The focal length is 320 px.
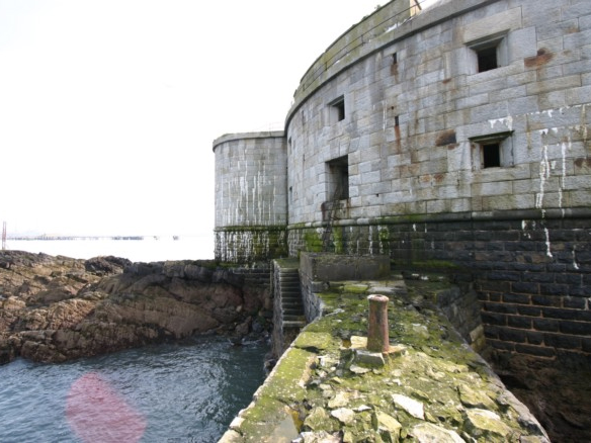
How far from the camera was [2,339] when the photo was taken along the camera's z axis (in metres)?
12.8

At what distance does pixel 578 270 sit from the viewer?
6243 millimetres

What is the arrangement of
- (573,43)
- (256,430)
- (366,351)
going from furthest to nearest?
(573,43) → (366,351) → (256,430)

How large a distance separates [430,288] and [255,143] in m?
13.8

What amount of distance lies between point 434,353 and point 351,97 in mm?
8138

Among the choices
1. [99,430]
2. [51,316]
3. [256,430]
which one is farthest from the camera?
[51,316]

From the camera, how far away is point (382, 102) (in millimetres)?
9035

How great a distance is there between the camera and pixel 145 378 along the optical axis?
10.9 meters

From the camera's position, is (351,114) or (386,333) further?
(351,114)

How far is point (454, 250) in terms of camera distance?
7.69 m

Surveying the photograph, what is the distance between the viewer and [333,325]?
4.71 metres

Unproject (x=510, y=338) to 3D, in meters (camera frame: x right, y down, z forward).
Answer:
(4.52, 2.46, 6.86)

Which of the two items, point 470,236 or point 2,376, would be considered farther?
point 2,376

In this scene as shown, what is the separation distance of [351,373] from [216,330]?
13.4m

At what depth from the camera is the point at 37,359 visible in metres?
12.2

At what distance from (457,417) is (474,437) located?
0.62ft

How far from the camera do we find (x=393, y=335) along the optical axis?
4.29 metres

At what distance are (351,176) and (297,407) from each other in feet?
26.0

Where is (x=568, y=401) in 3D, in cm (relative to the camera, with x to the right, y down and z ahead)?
(494, 325, 592)

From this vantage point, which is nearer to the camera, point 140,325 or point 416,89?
point 416,89

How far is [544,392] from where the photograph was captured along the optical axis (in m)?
6.19

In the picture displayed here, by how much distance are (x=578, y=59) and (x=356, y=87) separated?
509cm

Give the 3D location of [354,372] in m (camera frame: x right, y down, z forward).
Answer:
(0.61, 1.55, 3.32)
